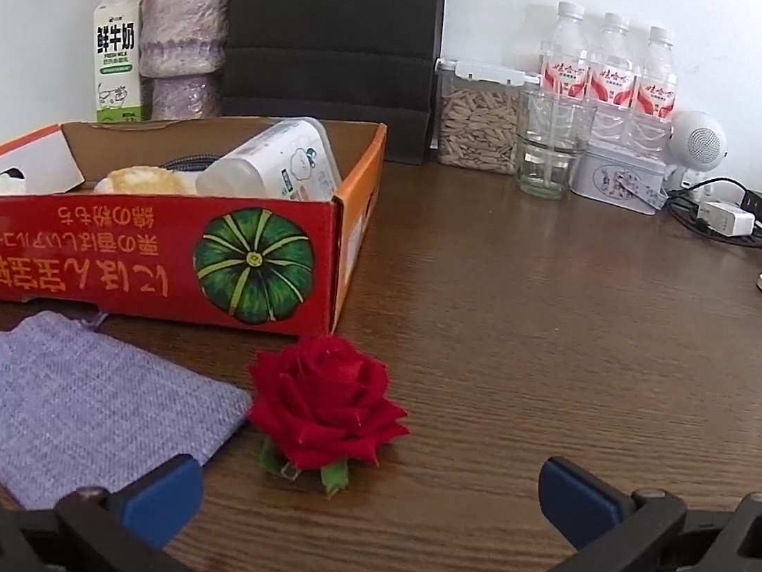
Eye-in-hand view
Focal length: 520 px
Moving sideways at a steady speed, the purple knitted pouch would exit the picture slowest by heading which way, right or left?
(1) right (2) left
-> (1) right
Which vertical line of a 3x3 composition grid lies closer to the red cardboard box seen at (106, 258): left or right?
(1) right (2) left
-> (2) left
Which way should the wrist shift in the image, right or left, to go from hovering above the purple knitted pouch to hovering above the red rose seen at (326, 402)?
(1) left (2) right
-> (2) right
